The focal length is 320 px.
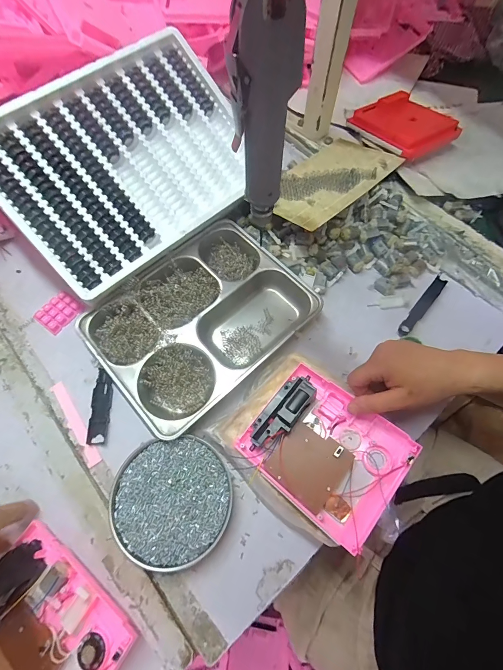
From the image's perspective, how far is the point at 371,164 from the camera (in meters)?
0.54

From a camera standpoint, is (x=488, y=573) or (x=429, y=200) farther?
(x=429, y=200)

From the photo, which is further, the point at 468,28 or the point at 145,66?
the point at 468,28

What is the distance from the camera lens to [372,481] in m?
0.34

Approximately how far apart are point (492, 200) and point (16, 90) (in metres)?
0.81

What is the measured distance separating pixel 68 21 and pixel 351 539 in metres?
0.76

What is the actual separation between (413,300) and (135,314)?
409 mm

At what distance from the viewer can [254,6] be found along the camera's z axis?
0.588 feet

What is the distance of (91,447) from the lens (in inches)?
15.92

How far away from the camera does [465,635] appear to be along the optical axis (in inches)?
12.44

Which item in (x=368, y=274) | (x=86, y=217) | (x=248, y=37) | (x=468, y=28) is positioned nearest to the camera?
(x=248, y=37)

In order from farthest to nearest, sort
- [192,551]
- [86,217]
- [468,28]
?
[468,28] → [86,217] → [192,551]

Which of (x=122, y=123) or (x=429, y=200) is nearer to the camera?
(x=122, y=123)

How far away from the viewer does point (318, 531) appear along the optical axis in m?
0.33

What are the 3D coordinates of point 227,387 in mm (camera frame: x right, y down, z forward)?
(-30, 68, 412)

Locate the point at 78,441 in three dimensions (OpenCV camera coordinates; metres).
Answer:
(-0.219, 0.135, 0.406)

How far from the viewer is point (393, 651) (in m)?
0.32

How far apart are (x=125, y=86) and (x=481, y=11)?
804 mm

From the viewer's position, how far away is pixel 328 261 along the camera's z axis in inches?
19.70

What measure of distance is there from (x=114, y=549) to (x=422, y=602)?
339mm

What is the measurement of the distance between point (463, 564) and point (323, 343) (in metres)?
0.30

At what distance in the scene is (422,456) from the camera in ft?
1.48

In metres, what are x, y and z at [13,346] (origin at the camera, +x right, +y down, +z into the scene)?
(-0.341, 0.017, 0.459)
